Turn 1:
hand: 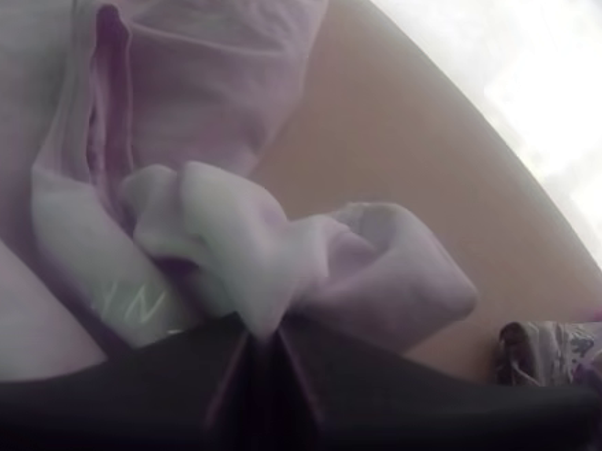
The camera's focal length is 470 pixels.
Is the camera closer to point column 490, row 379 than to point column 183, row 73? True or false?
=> False
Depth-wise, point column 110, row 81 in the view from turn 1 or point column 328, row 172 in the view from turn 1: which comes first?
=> Point column 110, row 81 in the view from turn 1 is the nearer one.
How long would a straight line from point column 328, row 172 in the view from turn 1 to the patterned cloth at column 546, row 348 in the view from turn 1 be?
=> Looks like 20.3 cm.
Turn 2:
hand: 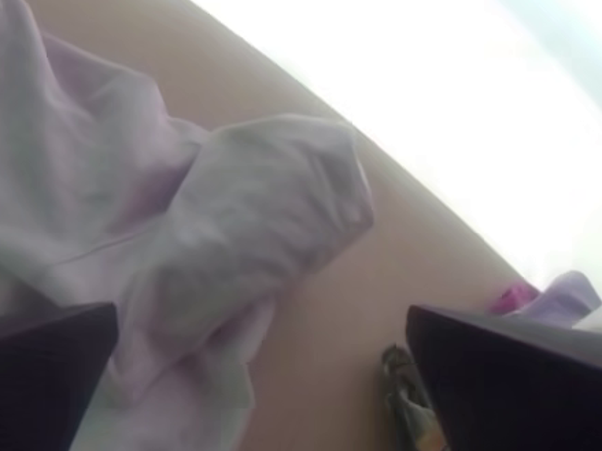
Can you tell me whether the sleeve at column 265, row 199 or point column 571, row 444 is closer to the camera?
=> Point column 571, row 444 is in front.
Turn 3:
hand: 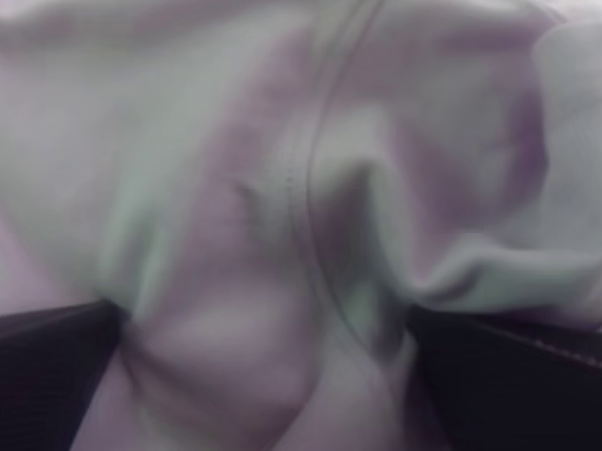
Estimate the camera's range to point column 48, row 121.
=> About 10.7 cm.
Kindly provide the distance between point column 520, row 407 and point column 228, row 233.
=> Best guess: 7.0 cm.
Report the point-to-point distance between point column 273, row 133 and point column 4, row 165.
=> It's about 7.1 cm.
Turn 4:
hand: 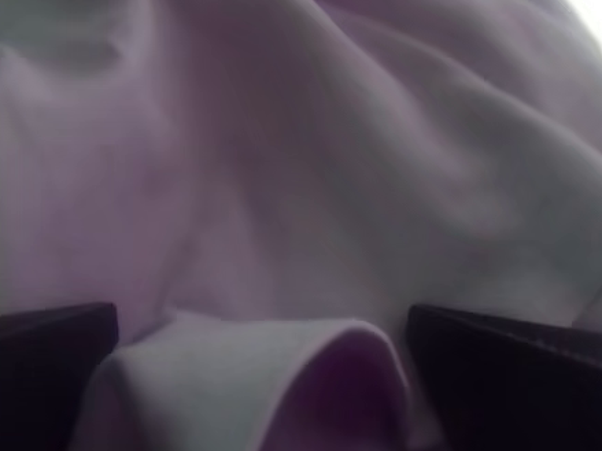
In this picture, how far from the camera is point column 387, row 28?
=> Roughly 16.1 cm from the viewpoint.
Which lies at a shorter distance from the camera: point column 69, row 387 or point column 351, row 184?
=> I'd say point column 69, row 387.
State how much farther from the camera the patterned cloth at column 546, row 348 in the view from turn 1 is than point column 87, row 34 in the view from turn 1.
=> That's about 8.2 cm.
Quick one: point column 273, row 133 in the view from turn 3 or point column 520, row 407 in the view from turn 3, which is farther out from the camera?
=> point column 273, row 133 in the view from turn 3
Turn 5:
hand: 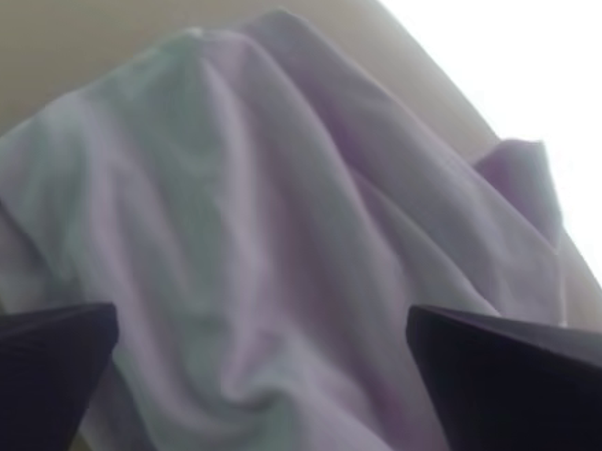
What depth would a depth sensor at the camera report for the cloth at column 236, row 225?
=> Looks like 17.0 cm.
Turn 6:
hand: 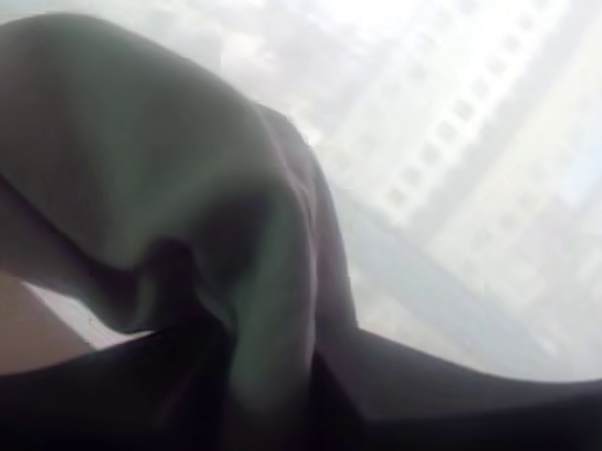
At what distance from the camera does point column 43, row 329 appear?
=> Estimated at 41.1 cm.
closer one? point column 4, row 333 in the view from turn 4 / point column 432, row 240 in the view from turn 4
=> Point column 4, row 333 in the view from turn 4 is nearer.
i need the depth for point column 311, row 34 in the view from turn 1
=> 33.1 cm.
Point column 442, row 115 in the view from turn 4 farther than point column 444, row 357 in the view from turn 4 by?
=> Point column 442, row 115 in the view from turn 4 is farther by 5.3 cm.
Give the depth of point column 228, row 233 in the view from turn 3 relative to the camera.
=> Point column 228, row 233 in the view from turn 3 sits about 10.4 cm away.
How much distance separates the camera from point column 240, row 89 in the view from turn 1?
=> About 28.2 cm from the camera.
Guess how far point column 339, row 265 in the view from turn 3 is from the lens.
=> Its depth is about 10.9 cm.
